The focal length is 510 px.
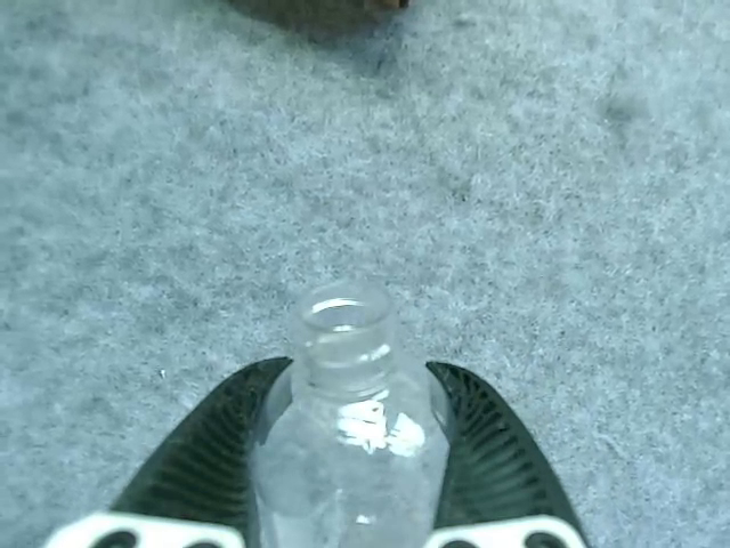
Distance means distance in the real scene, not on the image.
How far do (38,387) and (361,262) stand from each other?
0.107m

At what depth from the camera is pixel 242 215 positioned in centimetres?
16.3

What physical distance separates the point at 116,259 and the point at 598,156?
0.164m

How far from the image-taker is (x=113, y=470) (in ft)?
0.536

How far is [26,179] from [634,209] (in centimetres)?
20.0

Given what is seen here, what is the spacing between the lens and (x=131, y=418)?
0.163m

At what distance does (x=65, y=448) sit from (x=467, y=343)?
0.133 m

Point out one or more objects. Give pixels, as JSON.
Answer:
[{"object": "open-necked bottle", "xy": [341, 441]}]

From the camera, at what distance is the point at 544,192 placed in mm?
180

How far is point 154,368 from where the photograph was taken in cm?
16.3

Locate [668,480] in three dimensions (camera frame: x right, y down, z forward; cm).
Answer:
(11.3, 8.0, 20.0)

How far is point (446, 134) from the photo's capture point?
0.173 meters

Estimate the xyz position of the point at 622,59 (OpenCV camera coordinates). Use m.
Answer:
(0.086, -0.076, 0.182)

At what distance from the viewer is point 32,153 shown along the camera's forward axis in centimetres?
15.2

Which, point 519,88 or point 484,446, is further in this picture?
point 519,88

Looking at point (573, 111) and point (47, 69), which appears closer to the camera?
point (47, 69)

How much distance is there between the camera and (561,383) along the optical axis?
0.618 ft

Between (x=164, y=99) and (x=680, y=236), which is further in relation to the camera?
(x=680, y=236)
